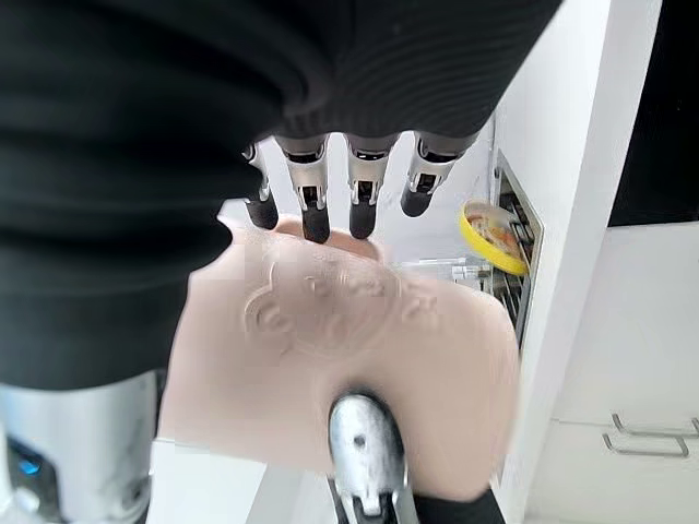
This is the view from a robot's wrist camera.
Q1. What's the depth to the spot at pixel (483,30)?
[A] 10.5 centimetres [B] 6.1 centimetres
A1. B

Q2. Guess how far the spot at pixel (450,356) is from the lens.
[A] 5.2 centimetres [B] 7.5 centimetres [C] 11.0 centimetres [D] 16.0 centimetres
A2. C

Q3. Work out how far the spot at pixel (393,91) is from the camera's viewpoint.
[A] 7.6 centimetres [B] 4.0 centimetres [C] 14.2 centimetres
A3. A

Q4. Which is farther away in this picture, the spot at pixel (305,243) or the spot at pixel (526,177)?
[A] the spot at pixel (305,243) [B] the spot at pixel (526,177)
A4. B

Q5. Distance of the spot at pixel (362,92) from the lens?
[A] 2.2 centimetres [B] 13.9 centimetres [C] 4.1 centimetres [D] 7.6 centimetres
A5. D

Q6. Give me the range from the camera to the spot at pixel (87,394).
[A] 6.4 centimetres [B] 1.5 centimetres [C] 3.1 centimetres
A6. A

